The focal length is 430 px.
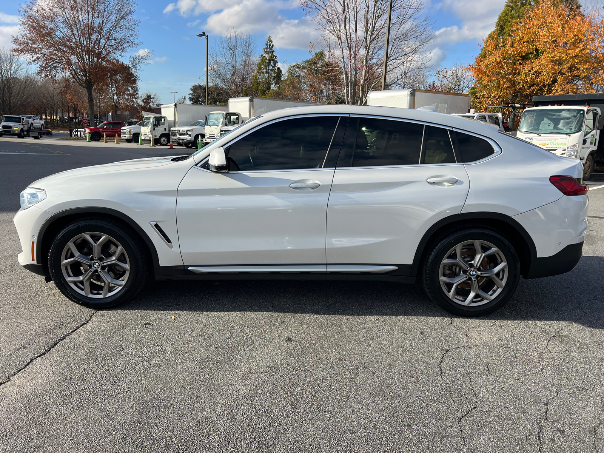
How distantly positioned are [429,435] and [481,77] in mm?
23955

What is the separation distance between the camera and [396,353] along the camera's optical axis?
120 inches

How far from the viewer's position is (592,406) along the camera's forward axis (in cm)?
248

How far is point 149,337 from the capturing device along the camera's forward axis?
10.6 ft

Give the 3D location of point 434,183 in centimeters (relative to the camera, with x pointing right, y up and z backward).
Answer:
(106, 34, -341)

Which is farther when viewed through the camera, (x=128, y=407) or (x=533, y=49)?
(x=533, y=49)

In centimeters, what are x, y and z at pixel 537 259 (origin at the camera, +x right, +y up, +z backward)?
(193, -27, -349)

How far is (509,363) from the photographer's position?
2.95m

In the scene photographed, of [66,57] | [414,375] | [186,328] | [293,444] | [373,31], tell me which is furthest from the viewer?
[66,57]

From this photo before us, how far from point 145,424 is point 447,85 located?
138 ft

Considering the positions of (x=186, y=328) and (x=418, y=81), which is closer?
(x=186, y=328)

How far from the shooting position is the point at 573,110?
13148 mm

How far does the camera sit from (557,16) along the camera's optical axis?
68.7ft

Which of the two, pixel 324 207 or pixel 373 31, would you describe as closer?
pixel 324 207

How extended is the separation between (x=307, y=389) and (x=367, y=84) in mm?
24595

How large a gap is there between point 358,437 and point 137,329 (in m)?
1.95

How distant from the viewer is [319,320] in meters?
3.54

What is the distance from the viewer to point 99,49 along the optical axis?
4025 cm

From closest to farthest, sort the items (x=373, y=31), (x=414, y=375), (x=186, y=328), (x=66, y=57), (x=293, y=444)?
1. (x=293, y=444)
2. (x=414, y=375)
3. (x=186, y=328)
4. (x=373, y=31)
5. (x=66, y=57)

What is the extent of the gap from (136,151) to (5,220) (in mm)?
17676

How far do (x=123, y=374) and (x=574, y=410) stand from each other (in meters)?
2.73

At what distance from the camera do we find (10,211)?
24.0ft

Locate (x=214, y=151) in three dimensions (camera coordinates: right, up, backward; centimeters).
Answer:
(-69, 59, -337)
